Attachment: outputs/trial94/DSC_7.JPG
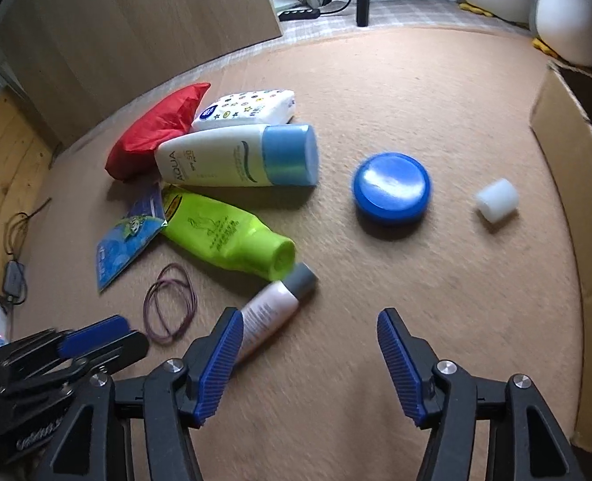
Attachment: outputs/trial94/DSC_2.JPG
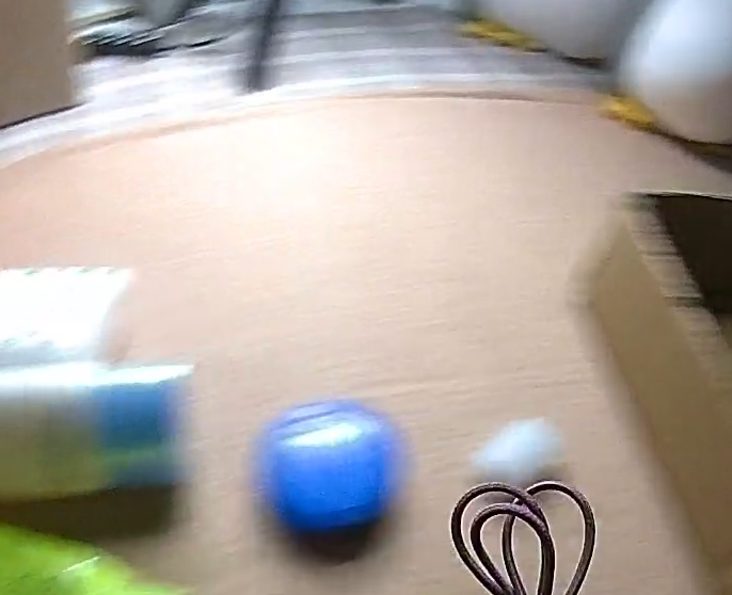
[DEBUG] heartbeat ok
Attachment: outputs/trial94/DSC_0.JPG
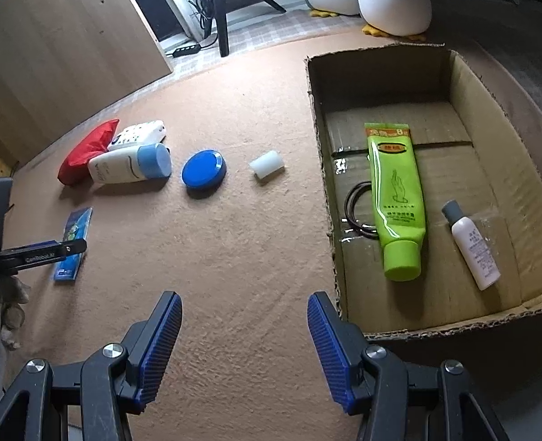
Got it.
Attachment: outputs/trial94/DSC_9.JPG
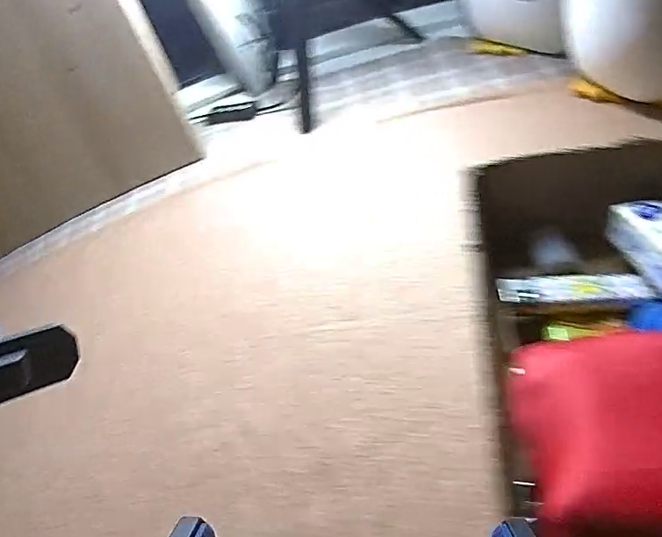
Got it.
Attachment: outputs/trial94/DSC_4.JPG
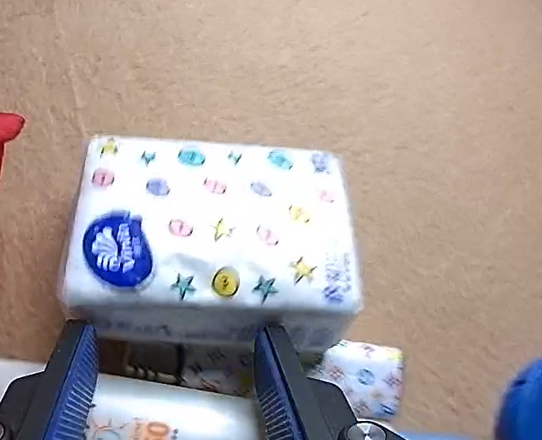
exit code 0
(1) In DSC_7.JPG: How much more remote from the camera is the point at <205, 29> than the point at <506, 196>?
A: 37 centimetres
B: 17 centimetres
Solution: B
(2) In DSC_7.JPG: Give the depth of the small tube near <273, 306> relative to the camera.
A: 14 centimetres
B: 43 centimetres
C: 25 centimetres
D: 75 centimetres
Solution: A
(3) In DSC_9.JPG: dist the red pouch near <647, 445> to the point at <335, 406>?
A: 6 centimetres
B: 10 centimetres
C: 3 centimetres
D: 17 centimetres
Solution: D
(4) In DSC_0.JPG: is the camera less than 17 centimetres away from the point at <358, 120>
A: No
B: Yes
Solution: A
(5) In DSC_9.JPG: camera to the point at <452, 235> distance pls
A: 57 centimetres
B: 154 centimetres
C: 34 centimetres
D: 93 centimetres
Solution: C
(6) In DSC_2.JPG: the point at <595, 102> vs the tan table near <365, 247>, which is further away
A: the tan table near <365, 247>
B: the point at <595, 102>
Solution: B
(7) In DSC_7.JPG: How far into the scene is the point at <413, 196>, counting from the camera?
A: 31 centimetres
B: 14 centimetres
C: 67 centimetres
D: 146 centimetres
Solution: B
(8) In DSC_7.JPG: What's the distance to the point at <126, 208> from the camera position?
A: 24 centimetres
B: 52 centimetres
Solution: A
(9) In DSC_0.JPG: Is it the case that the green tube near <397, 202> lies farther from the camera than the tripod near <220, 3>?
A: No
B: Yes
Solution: A
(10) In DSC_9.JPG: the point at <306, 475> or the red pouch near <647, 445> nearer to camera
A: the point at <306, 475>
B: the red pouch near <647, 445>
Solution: B
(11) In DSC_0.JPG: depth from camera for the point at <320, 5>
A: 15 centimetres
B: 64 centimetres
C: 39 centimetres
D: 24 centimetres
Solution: C
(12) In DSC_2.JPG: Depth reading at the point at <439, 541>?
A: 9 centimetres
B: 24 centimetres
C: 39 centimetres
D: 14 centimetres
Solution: B
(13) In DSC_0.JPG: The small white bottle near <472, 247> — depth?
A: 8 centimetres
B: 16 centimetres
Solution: B
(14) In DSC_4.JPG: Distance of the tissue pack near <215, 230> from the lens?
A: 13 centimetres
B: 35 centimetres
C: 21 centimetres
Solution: A
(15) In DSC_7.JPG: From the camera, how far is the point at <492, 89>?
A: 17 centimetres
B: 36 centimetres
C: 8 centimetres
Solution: A
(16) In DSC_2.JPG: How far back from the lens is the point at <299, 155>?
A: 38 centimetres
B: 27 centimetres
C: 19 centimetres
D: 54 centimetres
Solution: A
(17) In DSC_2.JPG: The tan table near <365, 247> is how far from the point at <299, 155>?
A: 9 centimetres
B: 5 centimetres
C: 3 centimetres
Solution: A
